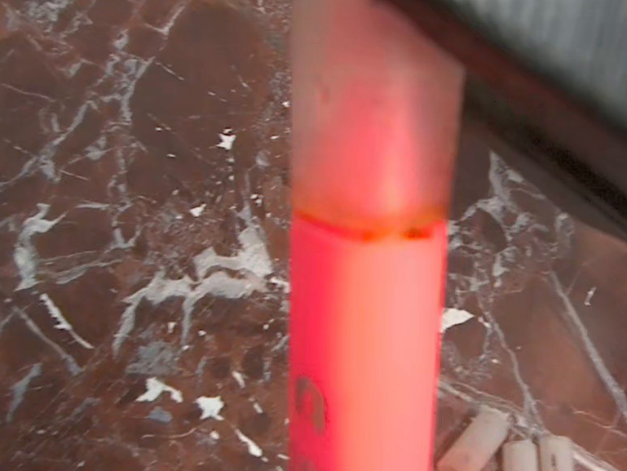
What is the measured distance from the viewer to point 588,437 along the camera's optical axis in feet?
0.93

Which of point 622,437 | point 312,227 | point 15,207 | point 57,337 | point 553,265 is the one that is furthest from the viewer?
point 553,265

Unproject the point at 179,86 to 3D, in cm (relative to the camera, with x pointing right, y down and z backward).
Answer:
(-7.9, -8.5, -33.4)

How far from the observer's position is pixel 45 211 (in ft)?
0.89

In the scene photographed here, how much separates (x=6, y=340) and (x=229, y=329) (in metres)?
0.09

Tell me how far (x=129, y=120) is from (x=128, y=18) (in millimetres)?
83

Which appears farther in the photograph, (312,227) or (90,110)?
(90,110)

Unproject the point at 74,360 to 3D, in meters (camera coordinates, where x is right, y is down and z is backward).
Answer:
(-0.098, 0.047, -0.240)

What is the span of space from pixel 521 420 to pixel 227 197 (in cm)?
18.8

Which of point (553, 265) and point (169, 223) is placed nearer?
point (169, 223)

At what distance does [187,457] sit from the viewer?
0.761 ft

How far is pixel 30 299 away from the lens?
0.813 feet

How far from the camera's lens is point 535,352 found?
0.30 meters

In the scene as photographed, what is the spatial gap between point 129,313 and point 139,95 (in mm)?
127

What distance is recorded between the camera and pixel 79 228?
0.886 ft

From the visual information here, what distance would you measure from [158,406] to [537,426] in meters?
0.18

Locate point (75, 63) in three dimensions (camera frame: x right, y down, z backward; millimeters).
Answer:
(-135, -93, -321)

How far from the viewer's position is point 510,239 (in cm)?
34.3

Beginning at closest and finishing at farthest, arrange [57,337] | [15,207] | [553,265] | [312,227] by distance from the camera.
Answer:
[312,227] < [57,337] < [15,207] < [553,265]

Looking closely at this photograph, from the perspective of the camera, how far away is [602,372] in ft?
1.01

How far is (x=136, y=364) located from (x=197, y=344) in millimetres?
26

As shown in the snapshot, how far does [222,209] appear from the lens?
0.975 feet

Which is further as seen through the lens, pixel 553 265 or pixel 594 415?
pixel 553 265
